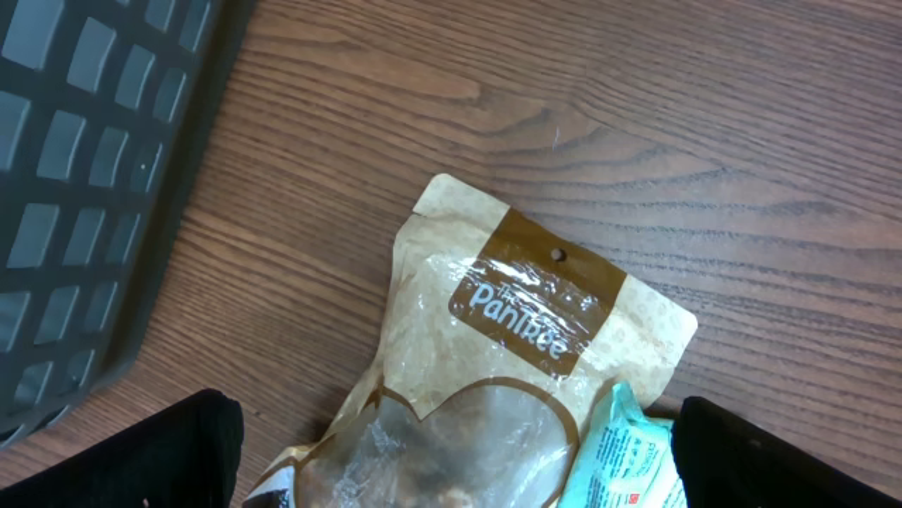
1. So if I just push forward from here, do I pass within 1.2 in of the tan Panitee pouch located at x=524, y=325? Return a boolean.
false
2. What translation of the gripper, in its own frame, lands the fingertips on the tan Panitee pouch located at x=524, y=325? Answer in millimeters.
right: 36 mm, down: 57 mm, forward: 114 mm
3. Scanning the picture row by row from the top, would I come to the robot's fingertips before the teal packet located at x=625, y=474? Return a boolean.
true
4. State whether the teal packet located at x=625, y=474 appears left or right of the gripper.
right
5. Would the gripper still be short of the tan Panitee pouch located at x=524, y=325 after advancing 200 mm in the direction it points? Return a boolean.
false
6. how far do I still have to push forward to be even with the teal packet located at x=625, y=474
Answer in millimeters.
70 mm
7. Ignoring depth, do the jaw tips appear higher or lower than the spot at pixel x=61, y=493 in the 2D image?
higher
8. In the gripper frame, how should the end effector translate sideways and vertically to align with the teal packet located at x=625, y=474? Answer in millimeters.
right: 78 mm, down: 107 mm
